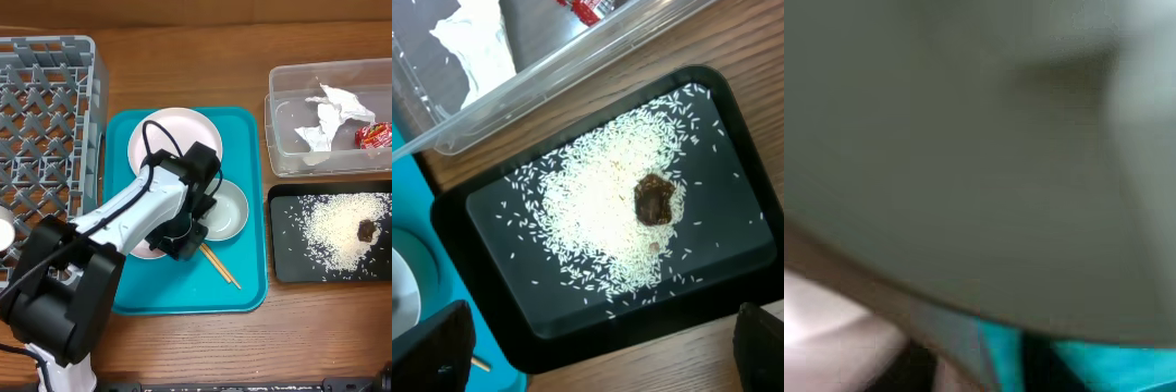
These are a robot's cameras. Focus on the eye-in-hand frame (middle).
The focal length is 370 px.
Q: Does the tub at (413, 122) lie on the left-hand or right-hand side of the gripper?
A: Left
Q: How far away from the fingertips is the black tray at (753, 269)?
A: 25.8 cm
Q: Estimate the camera's range to the tub at (413, 122).
A: 34.3 cm
